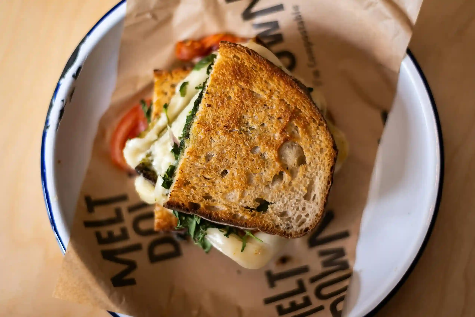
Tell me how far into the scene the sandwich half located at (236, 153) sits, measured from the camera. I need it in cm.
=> About 25.5 centimeters
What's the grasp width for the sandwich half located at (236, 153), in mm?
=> About 120 millimeters
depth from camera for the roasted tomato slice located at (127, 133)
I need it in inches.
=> About 11.5 inches
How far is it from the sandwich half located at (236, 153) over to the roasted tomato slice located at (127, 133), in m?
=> About 0.082 meters
